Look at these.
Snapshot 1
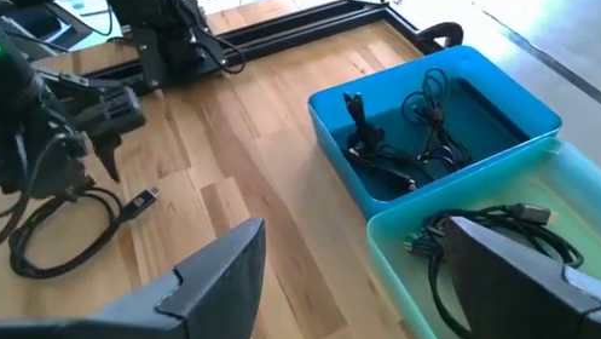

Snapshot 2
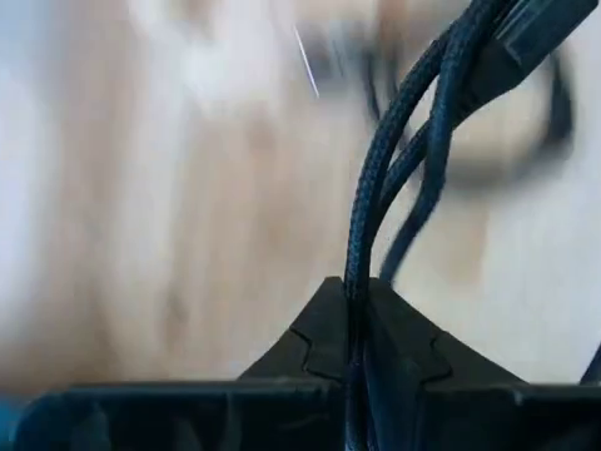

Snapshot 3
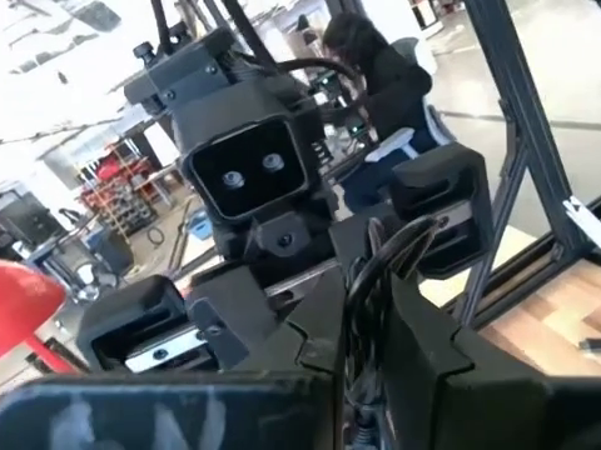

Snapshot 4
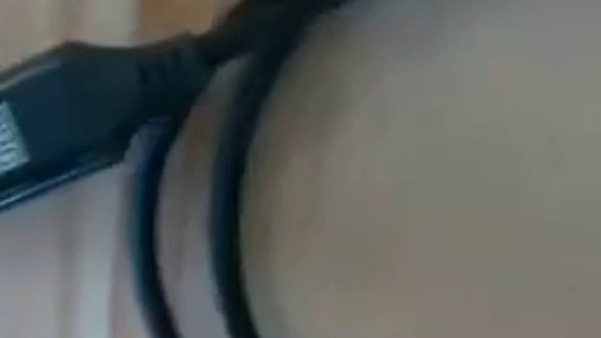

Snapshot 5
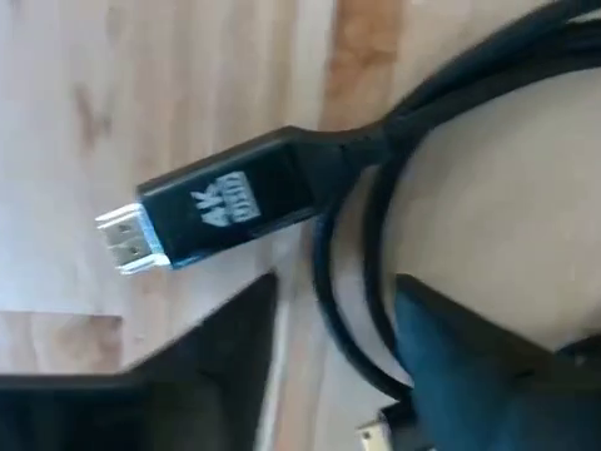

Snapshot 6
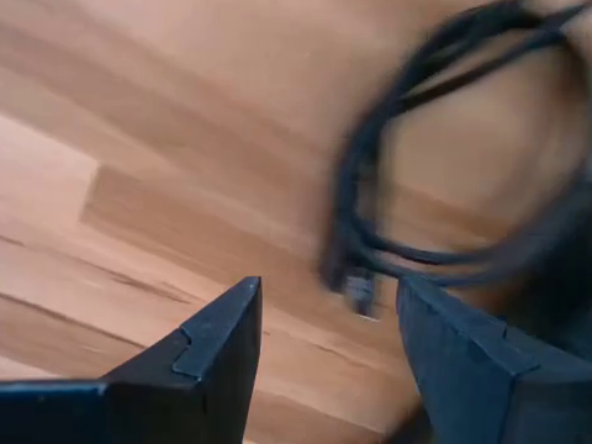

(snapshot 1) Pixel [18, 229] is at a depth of forty-eight centimetres.
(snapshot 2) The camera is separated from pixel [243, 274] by twenty-two centimetres.
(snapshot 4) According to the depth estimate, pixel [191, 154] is fourteen centimetres from the camera.
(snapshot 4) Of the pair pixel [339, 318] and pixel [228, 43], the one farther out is pixel [339, 318].
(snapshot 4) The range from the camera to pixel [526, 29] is fourteen centimetres.
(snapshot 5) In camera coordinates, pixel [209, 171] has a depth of seven centimetres.
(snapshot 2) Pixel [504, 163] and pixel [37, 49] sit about twenty-seven centimetres from each other.
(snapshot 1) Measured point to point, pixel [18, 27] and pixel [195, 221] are one hundred twenty-four centimetres apart.
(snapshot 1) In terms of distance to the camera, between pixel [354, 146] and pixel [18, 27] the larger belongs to pixel [18, 27].
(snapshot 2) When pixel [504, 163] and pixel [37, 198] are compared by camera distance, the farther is pixel [504, 163].
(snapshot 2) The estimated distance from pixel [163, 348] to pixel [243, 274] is six centimetres.
